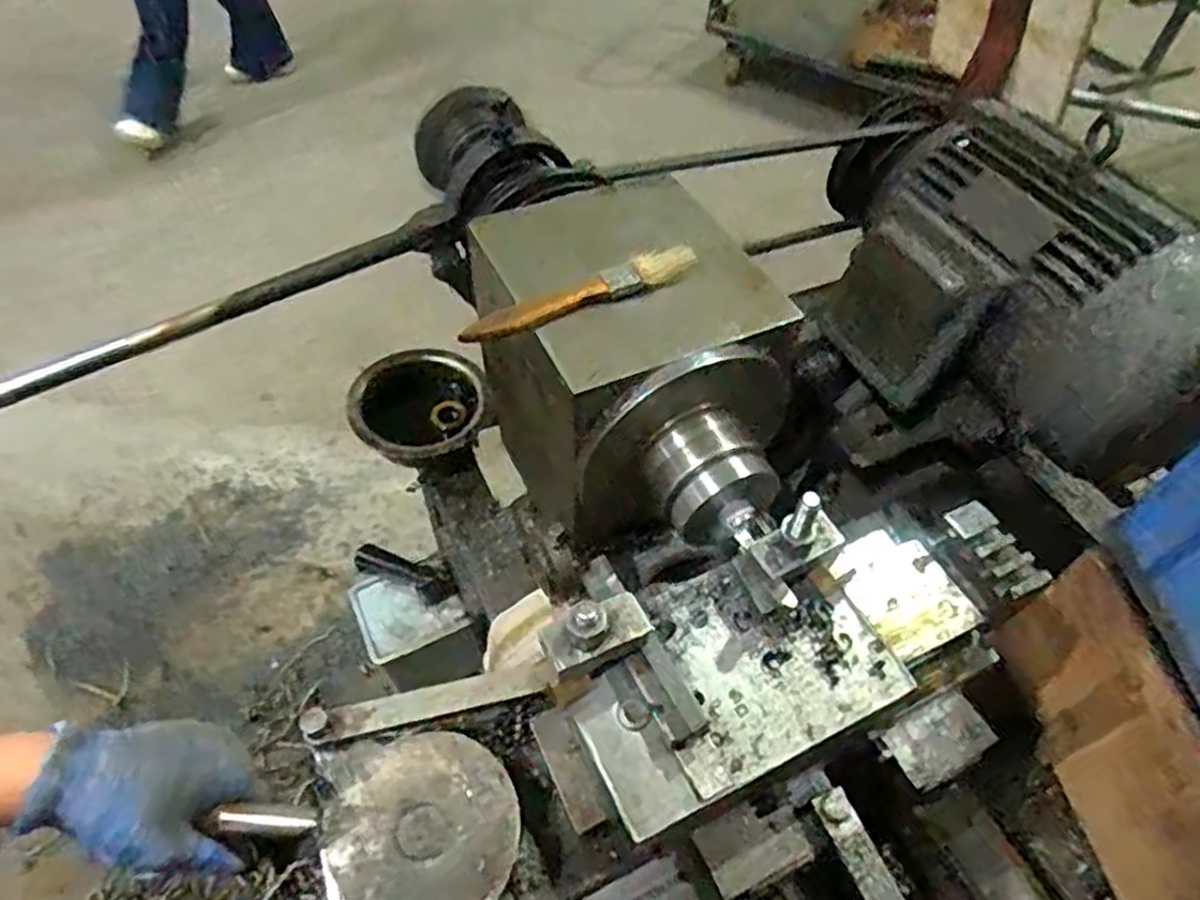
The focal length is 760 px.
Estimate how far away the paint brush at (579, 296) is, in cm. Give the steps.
Edge pixels: (458, 334), (696, 255)
Physical span across the line of sight ≈ 14.9 cm
Span in the image = √((696 - 458)² + (334 - 255)²) = 251 px
Depth = focal length × physical span / span in the image = 760 × 14.9 / 251 = 45.1 cm
